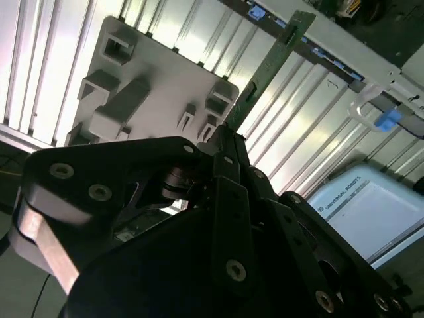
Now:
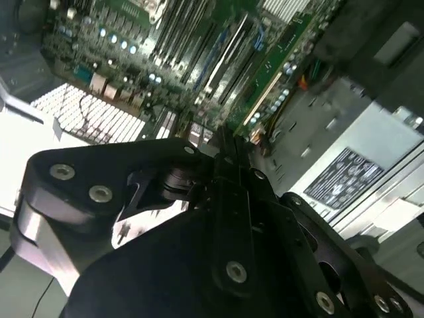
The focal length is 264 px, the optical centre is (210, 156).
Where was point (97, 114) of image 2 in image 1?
out of view
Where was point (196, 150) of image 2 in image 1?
on the gripper
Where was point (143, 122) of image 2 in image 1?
out of view
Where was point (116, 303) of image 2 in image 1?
on the gripper
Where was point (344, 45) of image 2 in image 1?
out of view
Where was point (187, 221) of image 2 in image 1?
on the gripper
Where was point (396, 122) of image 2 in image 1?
out of view
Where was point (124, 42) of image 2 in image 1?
out of view
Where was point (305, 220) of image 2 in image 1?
on the gripper
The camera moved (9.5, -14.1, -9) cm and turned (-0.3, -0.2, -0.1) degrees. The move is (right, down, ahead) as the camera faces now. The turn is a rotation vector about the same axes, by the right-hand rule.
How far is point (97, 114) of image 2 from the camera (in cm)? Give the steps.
Match in image 1: out of view, so can't triangulate
Depth by eye ≈ 31.8 cm
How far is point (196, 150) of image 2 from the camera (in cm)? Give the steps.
Match in image 1: it moves with the camera, so can't triangulate
Depth by eye ≈ 12.0 cm
